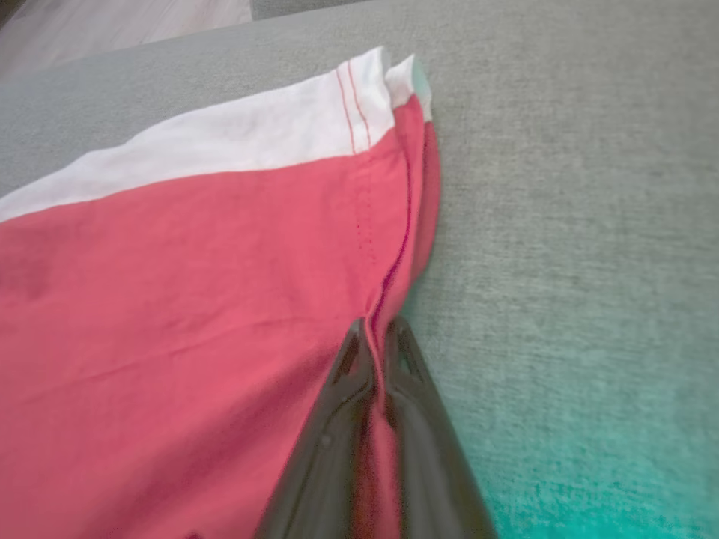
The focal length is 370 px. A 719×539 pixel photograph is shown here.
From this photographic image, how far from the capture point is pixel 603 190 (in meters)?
0.095

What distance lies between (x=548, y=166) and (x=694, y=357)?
0.059m

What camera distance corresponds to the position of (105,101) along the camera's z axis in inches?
8.01

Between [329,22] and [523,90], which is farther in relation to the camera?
[329,22]

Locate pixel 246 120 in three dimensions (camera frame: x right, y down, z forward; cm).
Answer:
(-4.5, -5.9, 15.2)

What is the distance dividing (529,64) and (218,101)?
0.127 m

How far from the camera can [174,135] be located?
0.163 m

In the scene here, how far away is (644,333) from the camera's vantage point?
7.7 centimetres

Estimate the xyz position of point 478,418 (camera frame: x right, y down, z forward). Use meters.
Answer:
(0.026, 0.033, 0.078)

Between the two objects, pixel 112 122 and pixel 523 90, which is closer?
pixel 523 90

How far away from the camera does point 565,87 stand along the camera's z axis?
116mm

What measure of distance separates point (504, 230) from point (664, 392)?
5.1cm

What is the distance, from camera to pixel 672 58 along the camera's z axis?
112 millimetres

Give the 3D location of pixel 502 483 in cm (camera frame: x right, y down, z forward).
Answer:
(3.0, 4.4, 7.2)

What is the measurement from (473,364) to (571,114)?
0.082 meters

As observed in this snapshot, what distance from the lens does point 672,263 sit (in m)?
0.082

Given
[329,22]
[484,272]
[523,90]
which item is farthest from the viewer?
[329,22]

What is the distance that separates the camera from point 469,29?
145 mm

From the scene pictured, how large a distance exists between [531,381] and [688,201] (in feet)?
0.201

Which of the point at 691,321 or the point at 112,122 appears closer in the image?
the point at 691,321

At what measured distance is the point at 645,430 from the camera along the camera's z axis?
0.068 meters

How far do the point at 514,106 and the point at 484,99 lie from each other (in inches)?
0.41

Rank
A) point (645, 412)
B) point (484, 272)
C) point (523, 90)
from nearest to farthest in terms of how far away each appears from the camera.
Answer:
point (645, 412)
point (484, 272)
point (523, 90)
